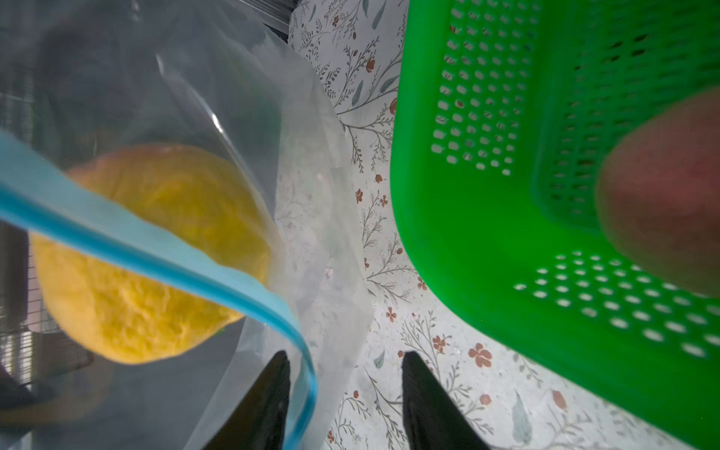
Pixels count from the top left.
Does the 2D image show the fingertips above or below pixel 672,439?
In the 2D image, the fingertips are above pixel 672,439.
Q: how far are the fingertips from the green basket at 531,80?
187 mm in a straight line.
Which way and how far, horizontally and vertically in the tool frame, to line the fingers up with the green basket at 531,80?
It's 113 mm right and 91 mm up.
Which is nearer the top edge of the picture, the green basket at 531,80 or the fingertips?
The green basket at 531,80 is nearer the top of the picture than the fingertips.
